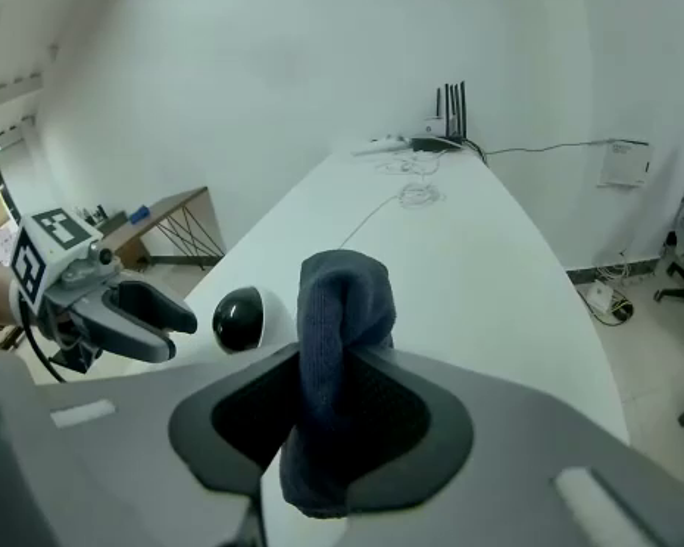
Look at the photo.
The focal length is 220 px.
In this picture, how far from the camera is pixel 262,324?
=> 16.7 cm
In this picture, how far from the camera is pixel 133,168?
=> 127.1 cm
In this picture, how far from the camera is pixel 291,68?
=> 72.3 cm
In this picture, how far from the camera is pixel 522,155?
=> 65.1 cm
In this picture, how far from the camera is pixel 196,109?
=> 91.0 cm
In this picture, how far from the camera is pixel 218,155?
=> 109.6 cm
Depth estimate for pixel 443,47, please.
=> 55.4 cm
